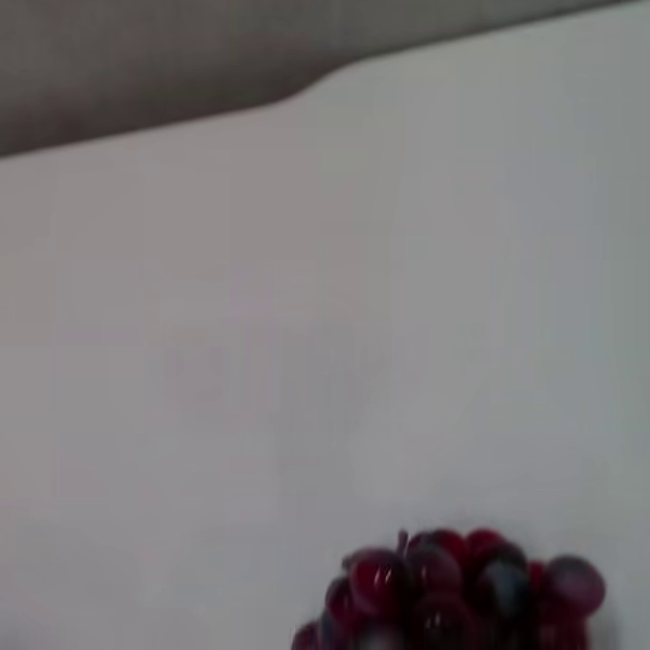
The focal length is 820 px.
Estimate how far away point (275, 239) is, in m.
0.450
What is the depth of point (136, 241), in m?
0.480
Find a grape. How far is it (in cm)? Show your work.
Location: (574, 585)
Opposite edges: (569, 615), (578, 559)
Apparent size = √((578 - 569)² + (615 - 559)²) = 57 px
True size ≈ 1.7 cm
Distance from the camera = focal length × true size / apparent size = 820 × 1.7 / 57 = 24.5 cm
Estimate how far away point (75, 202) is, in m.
0.517
